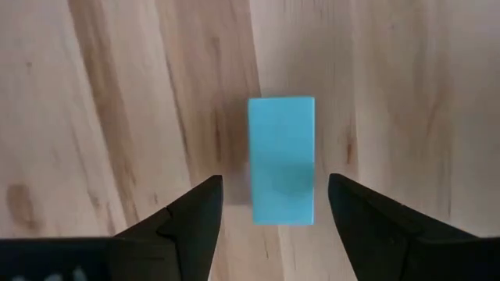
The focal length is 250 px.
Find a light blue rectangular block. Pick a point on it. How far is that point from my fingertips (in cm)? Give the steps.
Where the fingertips would meet: pixel (279, 184), depth ≈ 10.9 cm
Light blue rectangular block: pixel (282, 159), depth ≈ 11.6 cm
Forward = object depth − fingertip depth = 11.6 − 10.9 = 0.7 cm
Right of the fingertips ≈ 0.2 cm
Down from the fingertips ≈ -1.0 cm
Total distance = √(forward² + right² + down²) = √(0.7² + 0.2² + (-1.0)²) = 1.2 cm
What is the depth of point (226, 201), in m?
0.138
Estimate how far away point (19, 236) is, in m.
0.155
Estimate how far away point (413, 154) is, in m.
0.124
